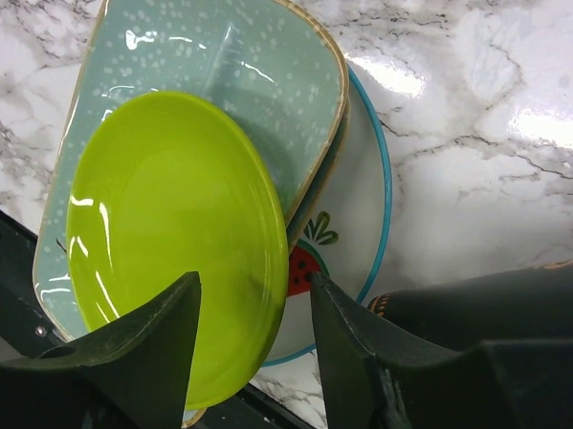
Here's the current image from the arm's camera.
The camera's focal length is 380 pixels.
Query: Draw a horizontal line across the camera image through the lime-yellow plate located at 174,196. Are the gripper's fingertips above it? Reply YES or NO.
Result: NO.
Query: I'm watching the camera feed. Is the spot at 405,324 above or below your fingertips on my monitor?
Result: Below.
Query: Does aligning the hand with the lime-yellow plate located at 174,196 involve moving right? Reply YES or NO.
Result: NO.
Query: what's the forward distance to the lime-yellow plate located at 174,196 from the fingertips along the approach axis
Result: 5.1 cm.
